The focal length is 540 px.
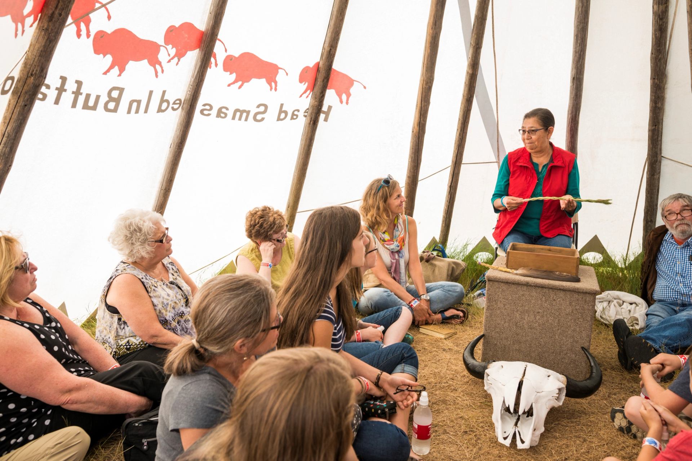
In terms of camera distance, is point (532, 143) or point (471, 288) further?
point (471, 288)

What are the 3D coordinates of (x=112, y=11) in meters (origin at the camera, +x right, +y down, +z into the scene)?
(-1.36, -1.28, 3.12)

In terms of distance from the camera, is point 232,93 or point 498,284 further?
point 232,93

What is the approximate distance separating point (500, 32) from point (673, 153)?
181 cm

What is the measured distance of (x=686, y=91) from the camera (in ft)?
14.3

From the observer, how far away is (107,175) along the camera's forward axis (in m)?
3.43

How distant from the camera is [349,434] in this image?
1186 millimetres

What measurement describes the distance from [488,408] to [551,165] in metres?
1.80

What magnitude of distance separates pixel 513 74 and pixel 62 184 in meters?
3.86

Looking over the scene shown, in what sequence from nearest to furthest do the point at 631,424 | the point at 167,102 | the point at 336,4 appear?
the point at 631,424 → the point at 167,102 → the point at 336,4

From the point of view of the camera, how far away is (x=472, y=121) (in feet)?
16.8

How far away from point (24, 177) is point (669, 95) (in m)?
4.75

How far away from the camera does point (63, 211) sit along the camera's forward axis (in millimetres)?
3229

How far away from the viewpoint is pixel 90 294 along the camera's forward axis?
3557mm

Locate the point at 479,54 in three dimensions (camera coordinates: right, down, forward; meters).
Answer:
(1.18, -1.56, 4.75)

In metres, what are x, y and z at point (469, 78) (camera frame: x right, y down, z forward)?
(1.09, -1.35, 4.77)

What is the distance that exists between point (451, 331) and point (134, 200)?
2.35m

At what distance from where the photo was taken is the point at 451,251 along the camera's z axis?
17.1ft

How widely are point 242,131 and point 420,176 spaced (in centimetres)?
187

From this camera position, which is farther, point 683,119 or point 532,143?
point 683,119

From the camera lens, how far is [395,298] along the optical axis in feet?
12.3

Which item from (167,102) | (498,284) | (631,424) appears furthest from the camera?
(167,102)

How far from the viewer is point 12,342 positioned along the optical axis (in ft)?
5.61
